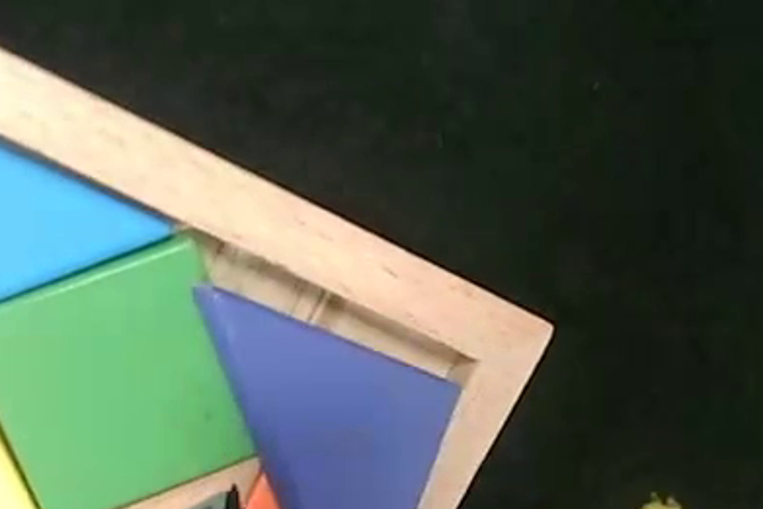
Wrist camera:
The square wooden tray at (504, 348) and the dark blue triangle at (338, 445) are 3 cm apart.
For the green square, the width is 3 cm.
